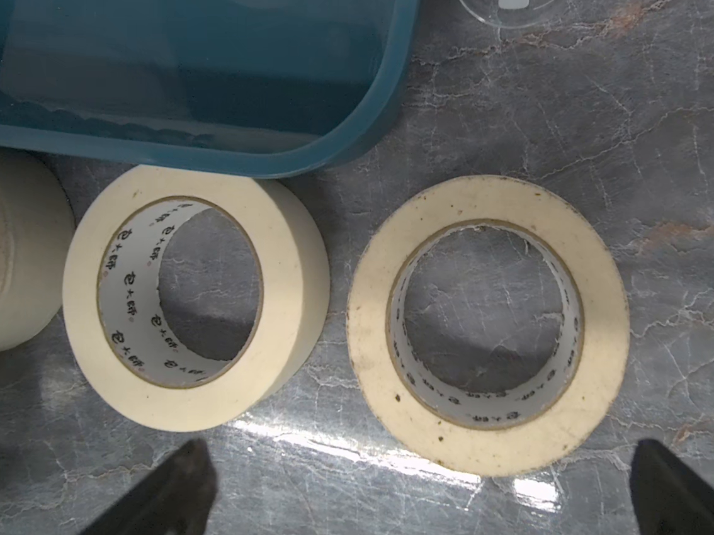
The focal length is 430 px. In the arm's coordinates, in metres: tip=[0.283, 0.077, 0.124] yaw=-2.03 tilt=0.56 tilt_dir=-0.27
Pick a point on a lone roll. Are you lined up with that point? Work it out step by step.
Lone roll: at (487, 323)
Where the gripper would land: (446, 353)
Offset right in the picture ≈ 0.020 m
Offset up in the picture ≈ 0.013 m
Picture right, in the arm's axes = (cos(yaw), sin(yaw)) = (cos(-2.03), sin(-2.03)) = (-0.443, -0.896)
Picture up, in the arm's axes = (-sin(yaw), cos(yaw)) = (0.896, -0.443)
Move = offset right · picture right + offset up · picture up = 0.020 · (-0.443, -0.896) + 0.013 · (0.896, -0.443) = (0.003, -0.024) m
Goal = tip + move = (0.283, 0.077) + (0.003, -0.024) = (0.286, 0.053) m
Length of the move = √(0.003² + (-0.024)²) = 0.024 m
Lined up (within 0.02 m)? 0.024 ≥ 0.02, so no
